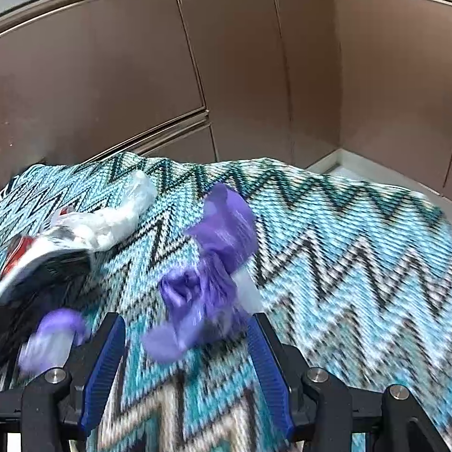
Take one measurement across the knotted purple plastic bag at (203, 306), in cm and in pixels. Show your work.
Real span ≈ 8.3 cm
Opposite edges: (174, 361), (253, 213)
Span in pixels = √((253 − 174)² + (361 − 213)²) = 168 px
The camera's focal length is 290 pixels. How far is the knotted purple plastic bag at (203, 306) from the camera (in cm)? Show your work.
Depth = focal length × real span ÷ span in pixels = 290 × 8.3 ÷ 168 = 14.3 cm
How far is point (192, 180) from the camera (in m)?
0.298
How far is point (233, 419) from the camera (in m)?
0.132
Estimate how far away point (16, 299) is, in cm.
17.2
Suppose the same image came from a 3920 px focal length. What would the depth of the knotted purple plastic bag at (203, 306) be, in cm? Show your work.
Depth = focal length × real span ÷ span in pixels = 3920 × 8.3 ÷ 168 = 193.7 cm
